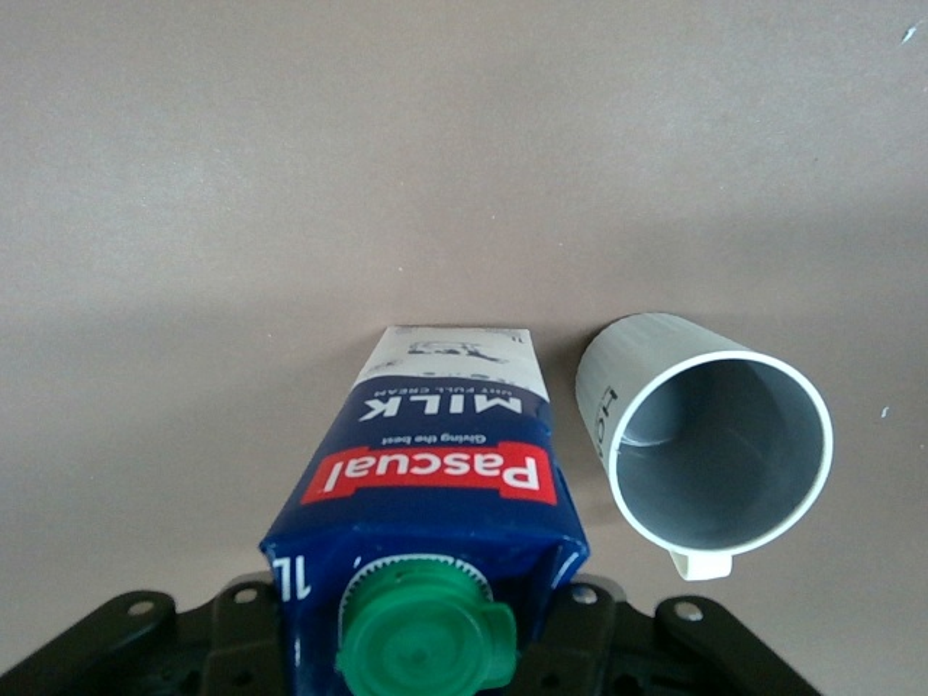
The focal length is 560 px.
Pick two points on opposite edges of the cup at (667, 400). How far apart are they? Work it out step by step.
Physical span: about 11.8 cm
Edges: (599, 332), (792, 525)
Apparent span = sqrt((792 - 599)^2 + (525 - 332)^2) = 273 px
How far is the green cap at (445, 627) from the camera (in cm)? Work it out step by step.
Physical span: about 3.2 cm
Edges: (342, 627), (515, 627)
Apparent span = 515 - 342 = 173 px
Depth = focal length * physical span / apparent span = 560 * 3.2 / 173 = 10.4 cm
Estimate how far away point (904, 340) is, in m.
0.291
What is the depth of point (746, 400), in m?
0.263
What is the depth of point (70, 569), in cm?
33.6
